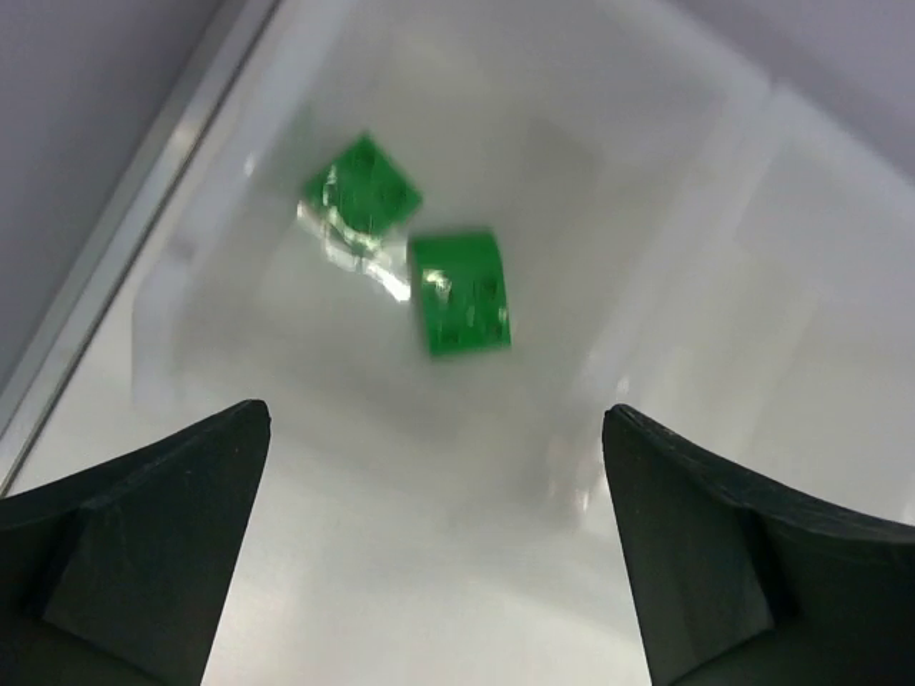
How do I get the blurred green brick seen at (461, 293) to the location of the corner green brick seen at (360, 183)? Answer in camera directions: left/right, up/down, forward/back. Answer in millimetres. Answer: Left by 36 mm, then up by 39 mm, then back by 7 mm.
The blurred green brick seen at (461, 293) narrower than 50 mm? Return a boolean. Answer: True
